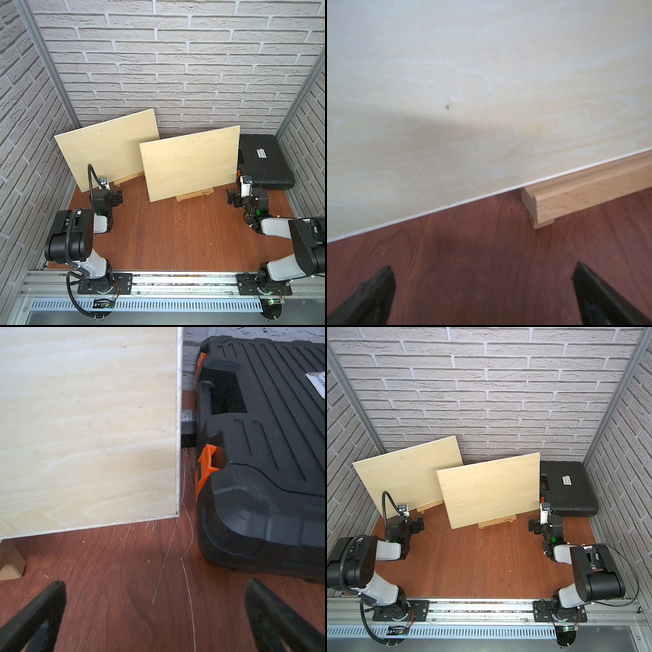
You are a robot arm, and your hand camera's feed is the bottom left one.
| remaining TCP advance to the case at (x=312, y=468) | 6.5 centimeters. |
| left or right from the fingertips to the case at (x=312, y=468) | Right. |
